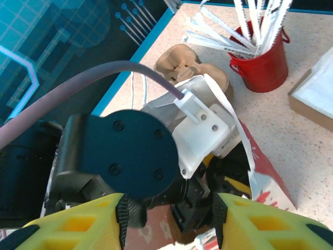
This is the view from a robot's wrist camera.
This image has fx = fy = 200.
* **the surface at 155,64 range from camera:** 51.7 cm
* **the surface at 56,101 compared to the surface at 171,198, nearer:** The surface at 56,101
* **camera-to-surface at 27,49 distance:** 59.8 cm
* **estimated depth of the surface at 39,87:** 66.1 cm
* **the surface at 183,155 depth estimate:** 20.5 cm
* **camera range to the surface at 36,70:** 63.6 cm
